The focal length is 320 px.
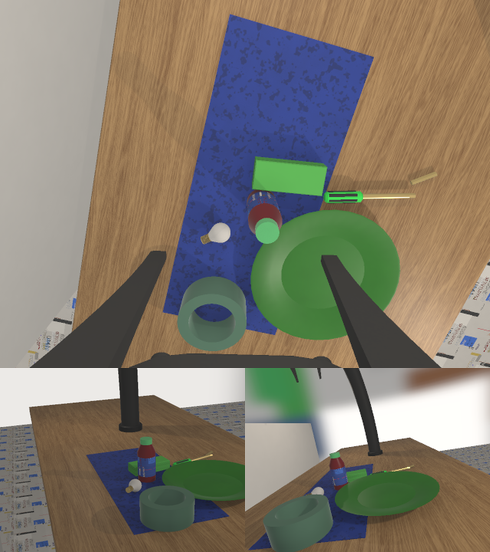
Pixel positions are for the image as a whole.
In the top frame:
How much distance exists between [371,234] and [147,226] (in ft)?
1.182

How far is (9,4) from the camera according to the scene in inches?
22.25

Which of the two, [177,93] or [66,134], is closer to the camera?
[177,93]

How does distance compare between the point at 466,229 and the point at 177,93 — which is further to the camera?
the point at 466,229

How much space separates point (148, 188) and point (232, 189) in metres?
0.130

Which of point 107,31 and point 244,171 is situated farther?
point 107,31

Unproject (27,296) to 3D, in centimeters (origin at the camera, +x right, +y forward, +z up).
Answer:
(-61.9, 90.5, -31.9)

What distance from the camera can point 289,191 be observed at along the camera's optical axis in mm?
475

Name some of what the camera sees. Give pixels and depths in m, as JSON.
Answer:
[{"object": "screwdriver", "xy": [360, 196], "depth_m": 0.488}, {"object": "bottle", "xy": [264, 215], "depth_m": 0.414}, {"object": "block", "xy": [289, 177], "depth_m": 0.468}, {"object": "plate", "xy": [301, 277], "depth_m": 0.544}, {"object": "bulb", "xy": [216, 234], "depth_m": 0.489}]

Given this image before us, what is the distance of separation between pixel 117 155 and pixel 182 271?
8.60 inches

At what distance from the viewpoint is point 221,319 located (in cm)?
57.2

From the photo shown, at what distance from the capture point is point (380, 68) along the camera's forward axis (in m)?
0.452

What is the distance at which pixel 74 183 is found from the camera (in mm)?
1024

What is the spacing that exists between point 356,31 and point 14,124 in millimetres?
677

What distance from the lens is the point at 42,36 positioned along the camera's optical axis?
0.676m

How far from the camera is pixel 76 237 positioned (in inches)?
45.45

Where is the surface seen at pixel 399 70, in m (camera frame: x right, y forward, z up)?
(0.221, 0.453, 0.161)

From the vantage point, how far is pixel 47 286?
40.32 inches
